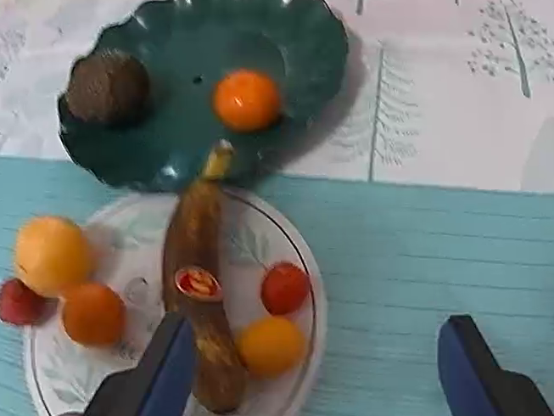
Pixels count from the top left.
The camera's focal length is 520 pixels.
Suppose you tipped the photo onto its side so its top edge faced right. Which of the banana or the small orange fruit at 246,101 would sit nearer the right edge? the small orange fruit
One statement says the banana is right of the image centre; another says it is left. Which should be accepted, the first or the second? the second
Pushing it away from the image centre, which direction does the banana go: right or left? left
